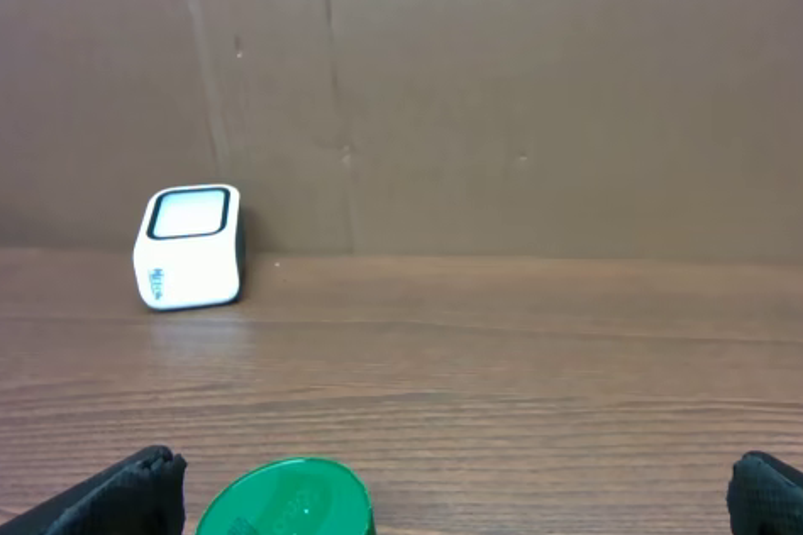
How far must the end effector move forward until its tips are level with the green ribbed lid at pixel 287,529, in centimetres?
7.5 centimetres
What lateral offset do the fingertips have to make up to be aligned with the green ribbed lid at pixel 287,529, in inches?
2.7 inches left
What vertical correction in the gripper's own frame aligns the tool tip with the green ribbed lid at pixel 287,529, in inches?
4.0 inches down
